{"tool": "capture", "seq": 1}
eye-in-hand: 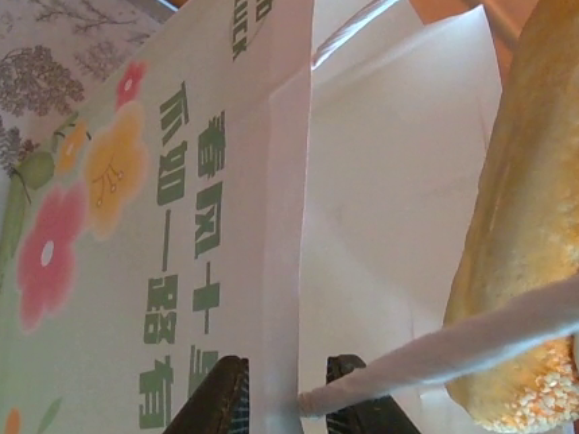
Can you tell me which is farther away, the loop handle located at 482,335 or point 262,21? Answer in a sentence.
Between the loop handle located at 482,335 and point 262,21, the object deeper in the scene is point 262,21.
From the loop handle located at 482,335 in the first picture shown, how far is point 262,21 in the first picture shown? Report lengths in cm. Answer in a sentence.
The estimated distance from point 262,21 in the first picture shown to the loop handle located at 482,335 in the first picture shown is 10.5 centimetres.
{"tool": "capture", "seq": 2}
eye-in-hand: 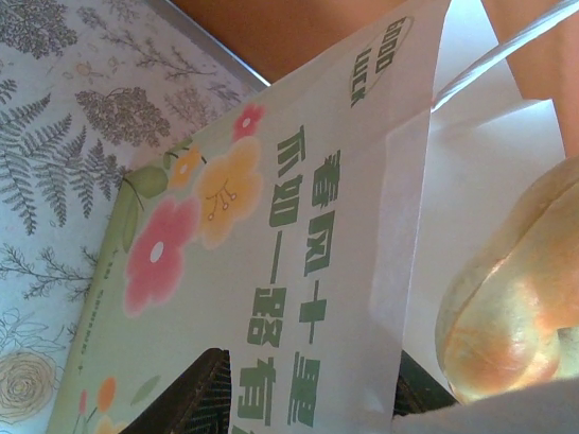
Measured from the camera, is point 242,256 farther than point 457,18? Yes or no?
Yes
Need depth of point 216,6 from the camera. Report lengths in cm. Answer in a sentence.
The distance between the camera and point 216,6 comes out to 41.5 centimetres.
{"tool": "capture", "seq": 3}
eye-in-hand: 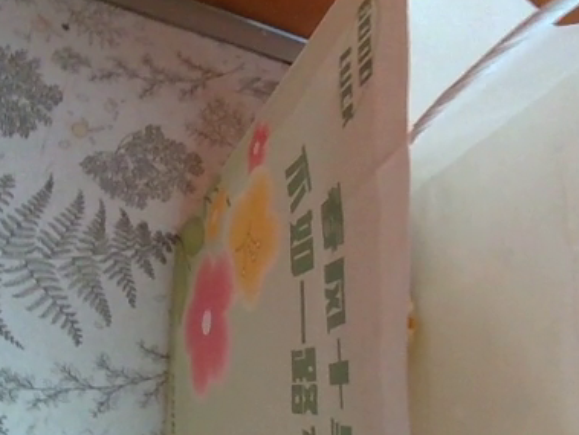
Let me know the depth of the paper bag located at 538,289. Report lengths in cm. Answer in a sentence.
The distance between the camera and the paper bag located at 538,289 comes out to 22.0 centimetres.
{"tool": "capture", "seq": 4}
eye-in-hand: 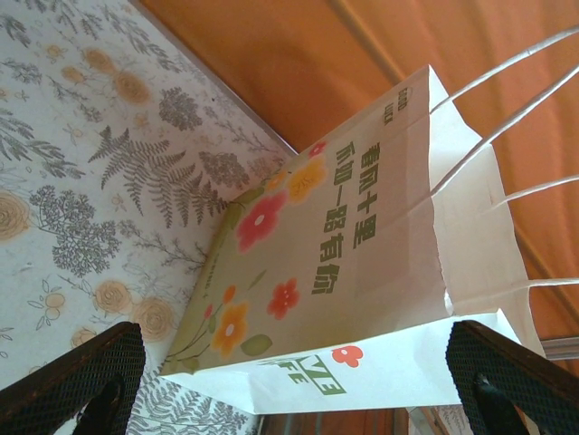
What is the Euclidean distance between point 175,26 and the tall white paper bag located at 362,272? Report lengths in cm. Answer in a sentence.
Between point 175,26 and the tall white paper bag located at 362,272, the distance is 46.8 centimetres.
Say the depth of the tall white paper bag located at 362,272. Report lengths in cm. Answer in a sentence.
The range from the camera to the tall white paper bag located at 362,272 is 19.0 centimetres.
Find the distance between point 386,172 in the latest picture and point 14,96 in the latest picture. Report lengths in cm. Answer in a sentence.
A string stretched from point 386,172 in the latest picture to point 14,96 in the latest picture would measure 32.0 centimetres.
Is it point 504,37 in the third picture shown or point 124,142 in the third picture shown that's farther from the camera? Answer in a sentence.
Out of point 504,37 in the third picture shown and point 124,142 in the third picture shown, the one further from the camera is point 124,142 in the third picture shown.
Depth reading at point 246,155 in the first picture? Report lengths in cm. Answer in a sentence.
Along the camera's viewing axis, point 246,155 in the first picture is 14.0 centimetres out.
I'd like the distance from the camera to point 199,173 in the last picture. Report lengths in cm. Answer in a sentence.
The estimated depth of point 199,173 in the last picture from the camera is 41.5 centimetres.
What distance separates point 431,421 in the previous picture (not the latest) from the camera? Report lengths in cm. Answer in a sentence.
The depth at point 431,421 in the previous picture (not the latest) is 27.0 centimetres.
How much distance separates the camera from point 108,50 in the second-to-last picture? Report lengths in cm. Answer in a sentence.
The range from the camera to point 108,50 in the second-to-last picture is 41.0 centimetres.
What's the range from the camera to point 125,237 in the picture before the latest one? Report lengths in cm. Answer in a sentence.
Measured from the camera, point 125,237 in the picture before the latest one is 37.0 centimetres away.
